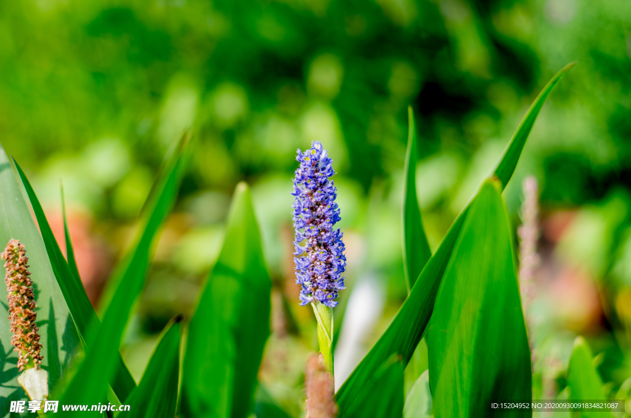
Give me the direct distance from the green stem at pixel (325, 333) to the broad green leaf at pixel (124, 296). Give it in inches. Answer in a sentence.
A straight line from the green stem at pixel (325, 333) to the broad green leaf at pixel (124, 296) would be 5.1 inches long.
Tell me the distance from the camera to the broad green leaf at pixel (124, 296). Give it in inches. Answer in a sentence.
The broad green leaf at pixel (124, 296) sits 9.2 inches from the camera.
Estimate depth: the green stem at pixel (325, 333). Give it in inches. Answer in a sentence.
Looking through the camera, the green stem at pixel (325, 333) is about 11.6 inches away.
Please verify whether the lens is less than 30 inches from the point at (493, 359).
yes
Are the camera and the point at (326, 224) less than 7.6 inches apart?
no
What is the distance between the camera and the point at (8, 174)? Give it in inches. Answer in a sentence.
The depth of the point at (8, 174) is 13.2 inches.
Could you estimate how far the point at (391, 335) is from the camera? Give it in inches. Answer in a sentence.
The camera sees the point at (391, 335) at a depth of 11.8 inches.
